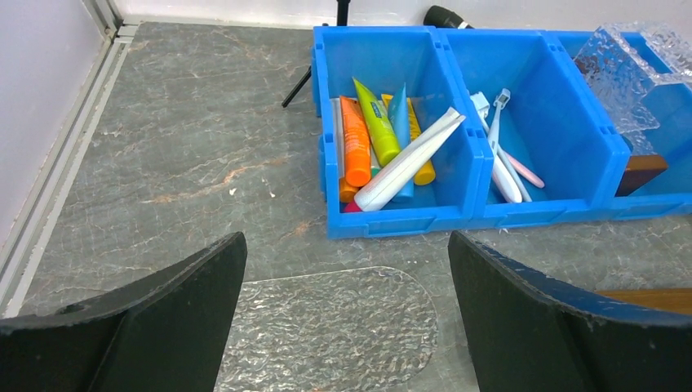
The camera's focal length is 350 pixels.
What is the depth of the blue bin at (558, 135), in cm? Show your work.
Actual size: about 24.7 cm
Edge pixels: (524, 30), (553, 222)
Apparent size = sqrt((553 - 524)^2 + (222 - 30)^2) = 194 px
Distance = focal length * actual size / apparent size = 350 * 24.7 / 194 = 44.6 cm
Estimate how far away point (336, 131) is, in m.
0.44
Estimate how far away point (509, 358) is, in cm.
9.4
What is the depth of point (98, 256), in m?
0.37
